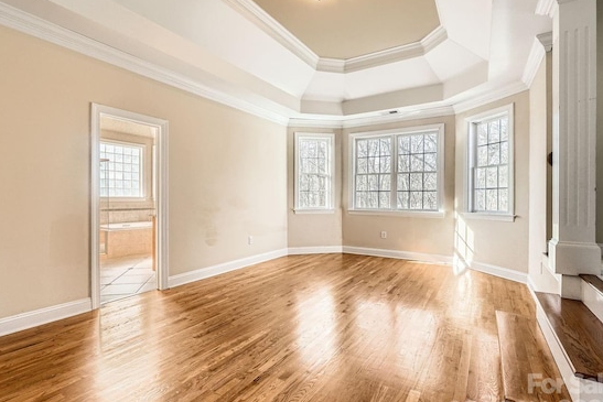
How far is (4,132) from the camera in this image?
2561mm

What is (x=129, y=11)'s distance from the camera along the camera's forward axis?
297 centimetres

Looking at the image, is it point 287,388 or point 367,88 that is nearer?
point 287,388

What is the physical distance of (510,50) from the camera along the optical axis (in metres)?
3.59

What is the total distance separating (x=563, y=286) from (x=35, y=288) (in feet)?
14.7

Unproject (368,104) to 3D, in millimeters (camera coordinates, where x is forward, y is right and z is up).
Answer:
(5860, 1255, 1831)

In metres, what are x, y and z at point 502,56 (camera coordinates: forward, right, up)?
(3.76, 2.37, 1.72)

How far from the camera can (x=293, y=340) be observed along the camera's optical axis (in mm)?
2567

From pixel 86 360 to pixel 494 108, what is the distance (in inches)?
231

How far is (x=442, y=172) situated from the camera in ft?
18.4

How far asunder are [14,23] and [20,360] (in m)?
2.79

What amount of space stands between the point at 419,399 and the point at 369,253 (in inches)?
178

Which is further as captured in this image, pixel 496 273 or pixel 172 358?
pixel 496 273

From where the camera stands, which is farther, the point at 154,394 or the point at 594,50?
the point at 594,50

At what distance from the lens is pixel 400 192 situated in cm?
609

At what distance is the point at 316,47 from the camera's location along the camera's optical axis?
15.6 feet

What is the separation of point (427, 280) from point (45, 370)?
436cm

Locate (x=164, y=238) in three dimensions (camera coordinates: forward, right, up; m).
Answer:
(3.90, -1.78, -0.49)

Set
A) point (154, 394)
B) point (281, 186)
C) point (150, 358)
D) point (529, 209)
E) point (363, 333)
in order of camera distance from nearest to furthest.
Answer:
point (154, 394)
point (150, 358)
point (363, 333)
point (529, 209)
point (281, 186)

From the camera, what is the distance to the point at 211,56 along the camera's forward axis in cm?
388

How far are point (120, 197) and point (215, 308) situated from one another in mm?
4907

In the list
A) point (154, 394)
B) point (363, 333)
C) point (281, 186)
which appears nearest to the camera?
point (154, 394)

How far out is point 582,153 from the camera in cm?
235
